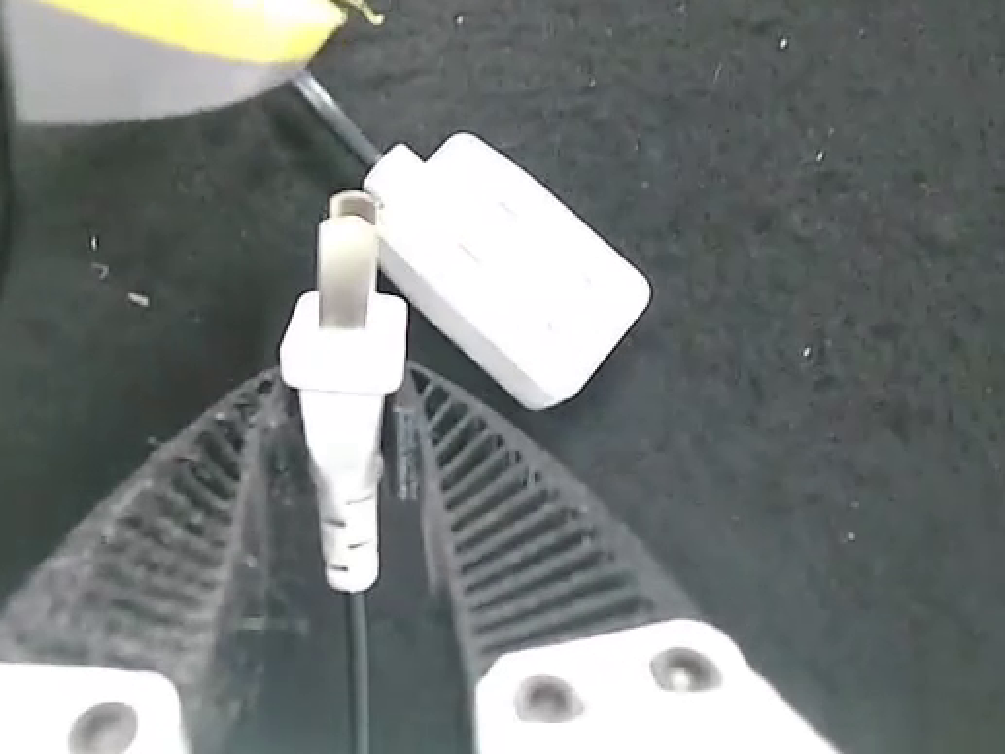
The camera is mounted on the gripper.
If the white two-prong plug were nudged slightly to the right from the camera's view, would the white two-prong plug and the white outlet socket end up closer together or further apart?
closer together
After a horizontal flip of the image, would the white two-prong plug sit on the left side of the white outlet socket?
no
